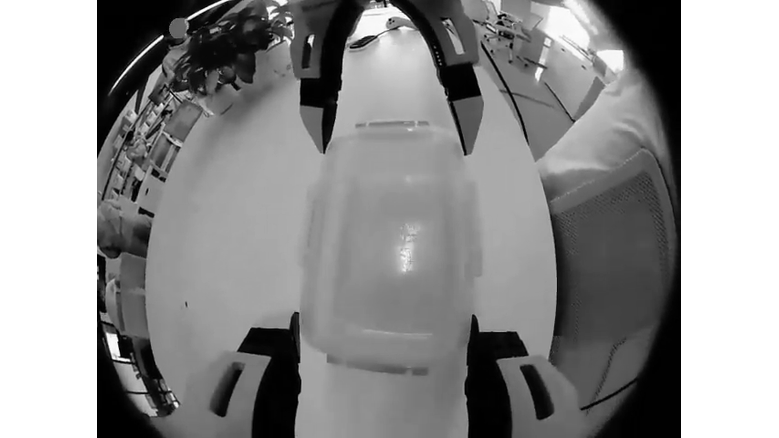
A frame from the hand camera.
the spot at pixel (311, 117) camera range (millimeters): 121
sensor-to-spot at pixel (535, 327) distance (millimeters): 140
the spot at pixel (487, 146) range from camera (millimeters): 211
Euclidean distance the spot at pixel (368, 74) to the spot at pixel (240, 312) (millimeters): 466
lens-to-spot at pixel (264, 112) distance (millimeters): 318
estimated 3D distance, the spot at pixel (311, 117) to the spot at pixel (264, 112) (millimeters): 348
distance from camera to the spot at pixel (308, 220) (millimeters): 207
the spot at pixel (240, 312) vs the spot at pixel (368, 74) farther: spot at pixel (368, 74)
